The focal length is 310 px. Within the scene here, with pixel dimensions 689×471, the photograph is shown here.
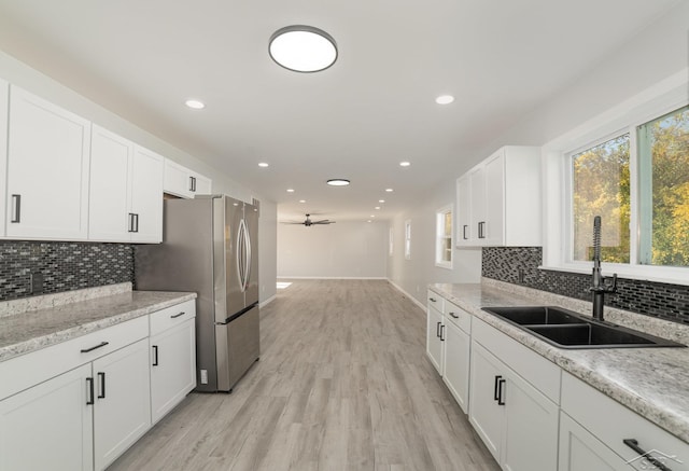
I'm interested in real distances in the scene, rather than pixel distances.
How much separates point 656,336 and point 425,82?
1930mm

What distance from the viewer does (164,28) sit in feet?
5.29

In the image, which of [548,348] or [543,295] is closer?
[548,348]

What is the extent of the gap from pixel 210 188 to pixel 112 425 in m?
2.52

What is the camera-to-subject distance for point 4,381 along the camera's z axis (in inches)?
48.6

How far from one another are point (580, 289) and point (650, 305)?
0.51m

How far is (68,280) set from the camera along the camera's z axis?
2260 millimetres

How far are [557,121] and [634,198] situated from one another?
872 mm

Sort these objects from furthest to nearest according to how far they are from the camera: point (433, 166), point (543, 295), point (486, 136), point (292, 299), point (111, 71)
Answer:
point (292, 299) → point (433, 166) → point (486, 136) → point (543, 295) → point (111, 71)

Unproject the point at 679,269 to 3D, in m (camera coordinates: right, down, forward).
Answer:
(1.64, 0.17, 1.49)

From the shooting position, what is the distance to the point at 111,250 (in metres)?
2.69

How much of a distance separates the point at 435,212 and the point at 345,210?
3.90 metres

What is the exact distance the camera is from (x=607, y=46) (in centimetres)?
174

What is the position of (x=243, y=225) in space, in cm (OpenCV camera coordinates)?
(-105, -10, 320)

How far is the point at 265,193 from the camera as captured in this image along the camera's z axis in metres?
6.59

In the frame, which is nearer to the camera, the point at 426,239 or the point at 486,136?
the point at 486,136

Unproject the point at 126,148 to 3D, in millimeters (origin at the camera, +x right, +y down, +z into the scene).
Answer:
(-1676, -671, 2350)

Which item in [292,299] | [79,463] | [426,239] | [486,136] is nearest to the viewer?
[79,463]

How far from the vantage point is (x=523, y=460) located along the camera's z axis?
1.48 meters

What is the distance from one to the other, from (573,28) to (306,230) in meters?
11.8

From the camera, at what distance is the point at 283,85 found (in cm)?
219

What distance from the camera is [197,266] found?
2777 mm

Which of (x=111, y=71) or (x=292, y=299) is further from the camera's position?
(x=292, y=299)
